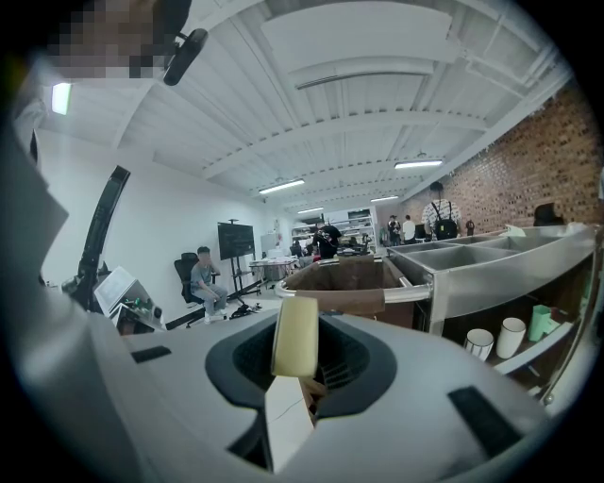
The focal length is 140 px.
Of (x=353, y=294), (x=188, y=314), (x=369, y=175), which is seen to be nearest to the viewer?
(x=353, y=294)

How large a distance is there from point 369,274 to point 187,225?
9.685 ft

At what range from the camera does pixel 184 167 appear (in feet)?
6.96

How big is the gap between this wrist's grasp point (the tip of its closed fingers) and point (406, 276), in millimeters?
332

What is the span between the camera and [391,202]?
13.340ft

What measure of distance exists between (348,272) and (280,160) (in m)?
2.80

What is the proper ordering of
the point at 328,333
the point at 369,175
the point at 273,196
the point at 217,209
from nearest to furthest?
1. the point at 328,333
2. the point at 217,209
3. the point at 369,175
4. the point at 273,196

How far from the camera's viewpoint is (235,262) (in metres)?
3.15

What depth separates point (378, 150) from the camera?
2.49 metres

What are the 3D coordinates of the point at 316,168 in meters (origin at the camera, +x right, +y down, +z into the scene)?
(0.334, -1.659, 3.162)

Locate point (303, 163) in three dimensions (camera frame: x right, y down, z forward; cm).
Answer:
(1.9, -163.5, 290.2)

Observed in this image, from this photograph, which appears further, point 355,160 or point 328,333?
point 355,160

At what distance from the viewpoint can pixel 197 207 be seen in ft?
8.03

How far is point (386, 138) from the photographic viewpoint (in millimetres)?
2081

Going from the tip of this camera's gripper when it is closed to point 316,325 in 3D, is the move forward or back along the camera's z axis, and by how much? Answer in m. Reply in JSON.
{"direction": "back", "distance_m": 0.026}

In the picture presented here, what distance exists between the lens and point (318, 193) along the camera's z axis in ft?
14.80

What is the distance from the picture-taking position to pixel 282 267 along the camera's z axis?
12.097 ft

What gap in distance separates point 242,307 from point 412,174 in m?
5.31

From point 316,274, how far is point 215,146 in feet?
8.51

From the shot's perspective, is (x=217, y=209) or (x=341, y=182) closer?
(x=217, y=209)

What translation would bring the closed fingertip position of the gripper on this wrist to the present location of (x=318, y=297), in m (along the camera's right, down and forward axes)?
(0.036, 0.054, 0.137)

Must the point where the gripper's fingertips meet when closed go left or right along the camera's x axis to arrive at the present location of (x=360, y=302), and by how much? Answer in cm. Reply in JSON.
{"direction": "right", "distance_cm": 10.0}

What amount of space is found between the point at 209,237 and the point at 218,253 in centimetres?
38.7

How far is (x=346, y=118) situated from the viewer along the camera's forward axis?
167.0 cm

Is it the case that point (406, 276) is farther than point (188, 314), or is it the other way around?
point (188, 314)

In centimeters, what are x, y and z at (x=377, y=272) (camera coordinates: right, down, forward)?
(31.9, 14.4, 55.1)

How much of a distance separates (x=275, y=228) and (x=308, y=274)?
14.102ft
